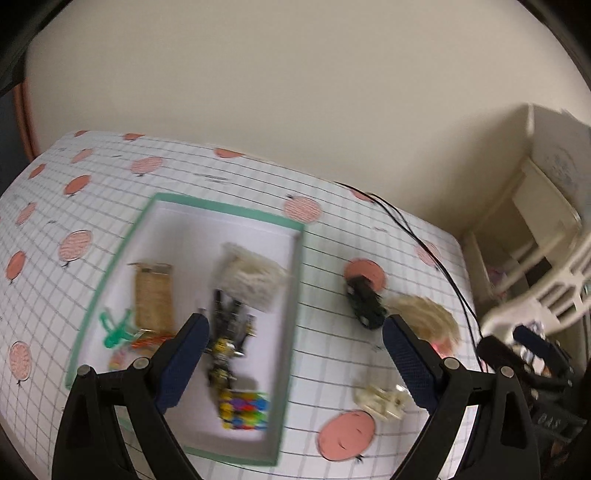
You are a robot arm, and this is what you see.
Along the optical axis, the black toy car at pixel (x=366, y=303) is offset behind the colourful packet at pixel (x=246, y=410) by 10.7 cm.
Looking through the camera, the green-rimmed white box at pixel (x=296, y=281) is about 28.1 cm away.
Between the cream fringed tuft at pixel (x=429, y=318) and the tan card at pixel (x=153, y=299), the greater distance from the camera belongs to the cream fringed tuft.
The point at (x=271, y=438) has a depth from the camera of 16.5 cm.
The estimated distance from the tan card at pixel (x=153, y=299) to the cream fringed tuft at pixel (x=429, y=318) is 32.4 cm.
